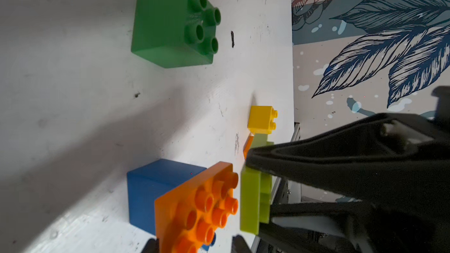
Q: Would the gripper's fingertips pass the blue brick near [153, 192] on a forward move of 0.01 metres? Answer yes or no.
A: no
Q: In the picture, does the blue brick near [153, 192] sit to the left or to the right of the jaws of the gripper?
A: left
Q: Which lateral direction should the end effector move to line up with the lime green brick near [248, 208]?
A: right
